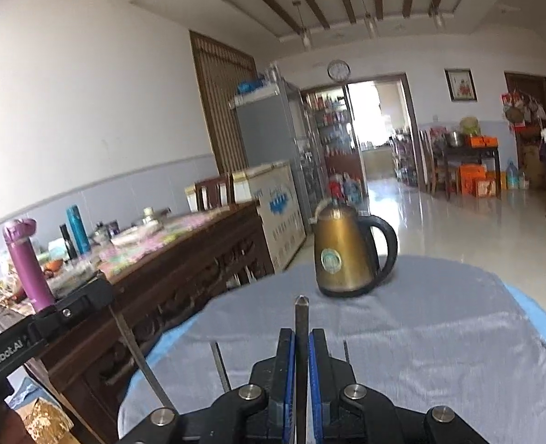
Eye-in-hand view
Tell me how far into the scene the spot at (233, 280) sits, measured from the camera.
1.02 m.
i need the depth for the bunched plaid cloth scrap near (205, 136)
There isn't a bunched plaid cloth scrap in this view.
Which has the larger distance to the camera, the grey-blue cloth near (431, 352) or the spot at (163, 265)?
The spot at (163, 265).
